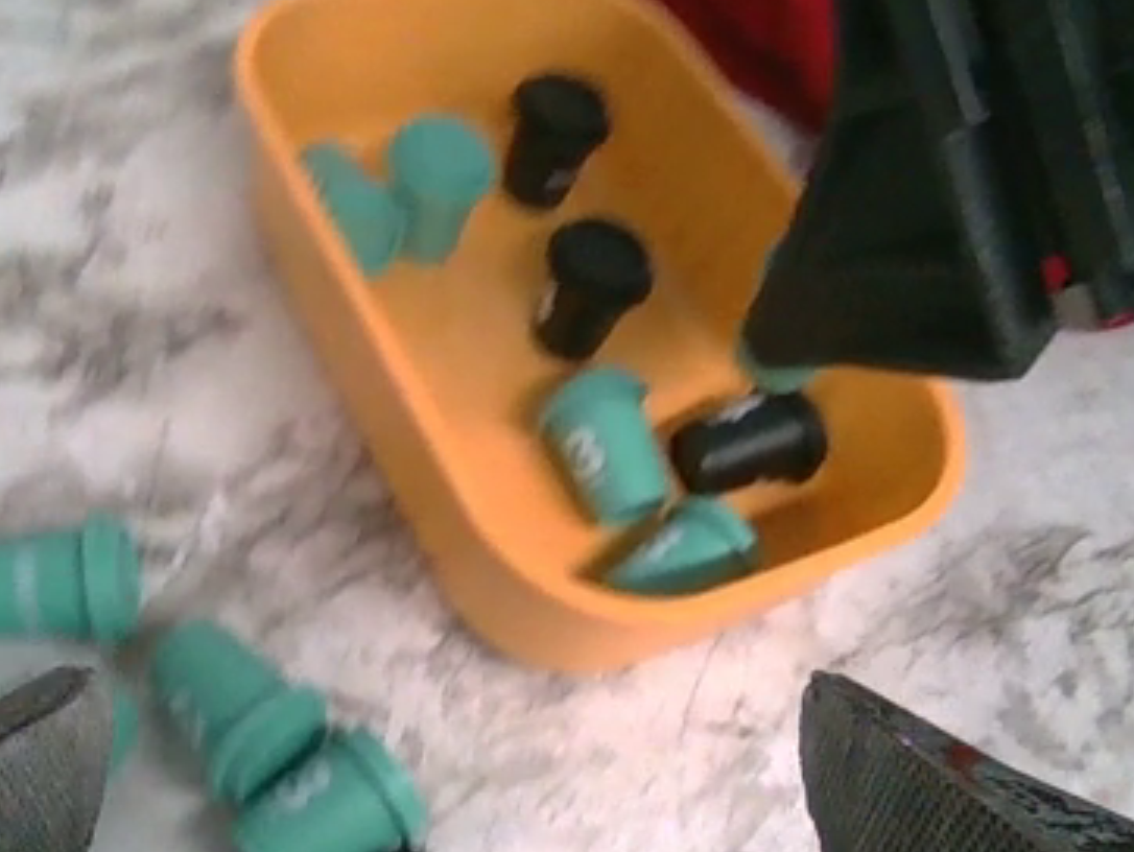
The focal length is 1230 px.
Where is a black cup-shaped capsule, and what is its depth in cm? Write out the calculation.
Position in the image: (559, 108)
Edges: (548, 207), (567, 77)
Size in pixels = sqrt((567 - 548)^2 + (207 - 77)^2) = 131 px
Actual size: about 4.5 cm
Depth = focal length * actual size / size in pixels = 1230 * 4.5 / 131 = 42.3 cm
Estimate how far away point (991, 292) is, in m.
0.235
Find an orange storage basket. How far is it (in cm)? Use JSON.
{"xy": [343, 67], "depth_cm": 41.6}
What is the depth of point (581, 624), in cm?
31.2
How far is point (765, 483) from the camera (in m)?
0.400
